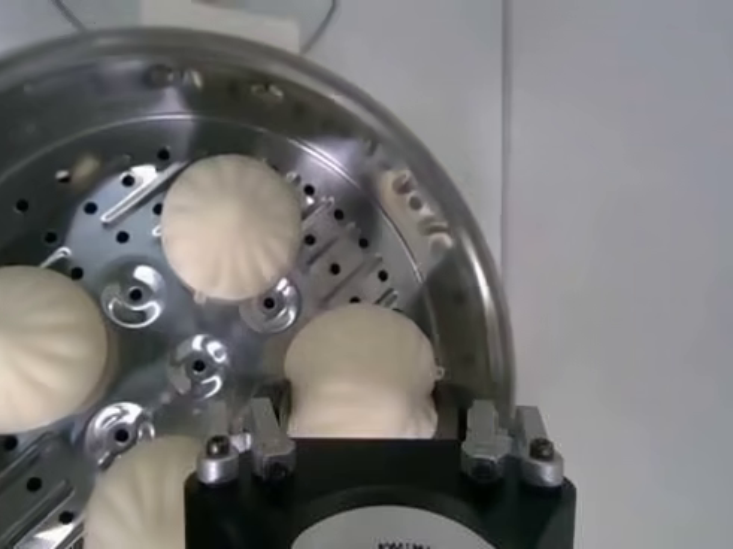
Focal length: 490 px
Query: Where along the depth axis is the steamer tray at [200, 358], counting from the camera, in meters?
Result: 0.263 meters.
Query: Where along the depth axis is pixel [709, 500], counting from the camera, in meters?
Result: 0.518 meters.
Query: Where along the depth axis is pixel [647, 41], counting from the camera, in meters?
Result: 0.601 meters.
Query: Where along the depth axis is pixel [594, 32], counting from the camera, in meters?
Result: 0.580 meters.
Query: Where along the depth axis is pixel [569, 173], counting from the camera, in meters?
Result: 0.536 meters.
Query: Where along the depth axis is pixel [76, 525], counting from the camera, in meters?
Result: 0.233 meters.
